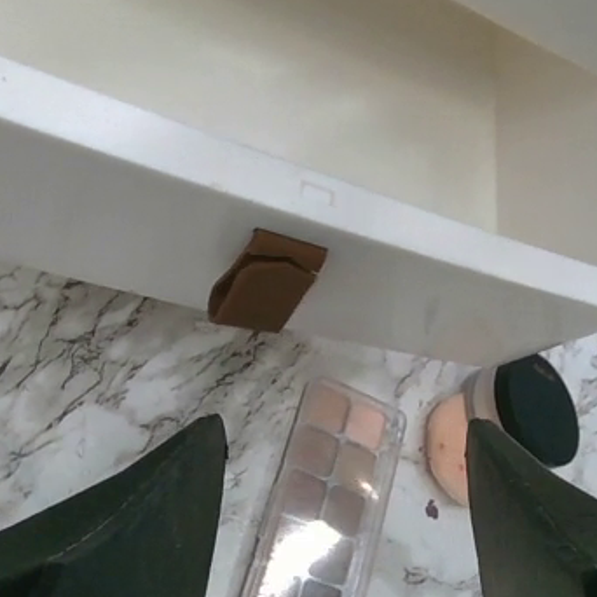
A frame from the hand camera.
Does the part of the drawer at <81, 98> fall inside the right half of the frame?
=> No
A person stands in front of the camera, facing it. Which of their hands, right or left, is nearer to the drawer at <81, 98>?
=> Right
